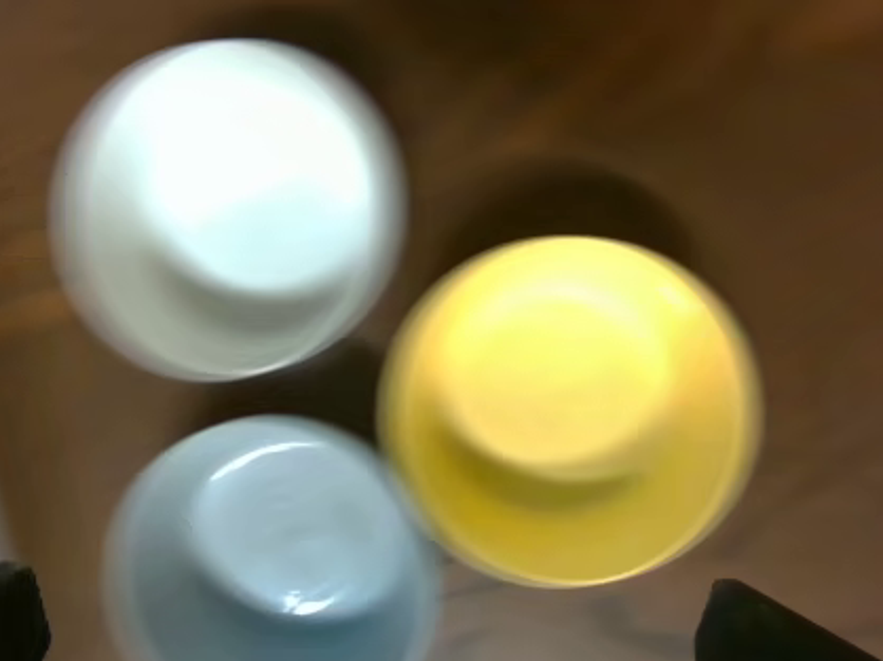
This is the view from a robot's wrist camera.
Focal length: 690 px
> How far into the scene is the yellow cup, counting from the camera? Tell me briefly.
Roughly 10.8in.
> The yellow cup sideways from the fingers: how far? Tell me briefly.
It's 3.3in right.
